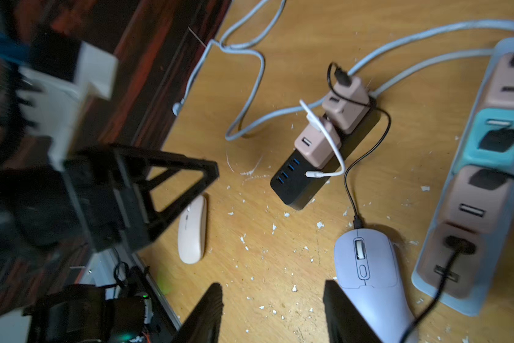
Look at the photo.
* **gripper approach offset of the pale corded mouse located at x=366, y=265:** 7.6 cm
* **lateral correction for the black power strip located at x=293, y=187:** Right
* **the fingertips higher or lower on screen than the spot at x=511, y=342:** Higher
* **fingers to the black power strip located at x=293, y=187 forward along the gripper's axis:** 16.4 cm
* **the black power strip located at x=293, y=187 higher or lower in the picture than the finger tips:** Higher
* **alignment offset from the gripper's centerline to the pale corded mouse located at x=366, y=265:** Right: 8.8 cm, down: 6.9 cm
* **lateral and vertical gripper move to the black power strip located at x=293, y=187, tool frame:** Right: 2.6 cm, down: 3.9 cm
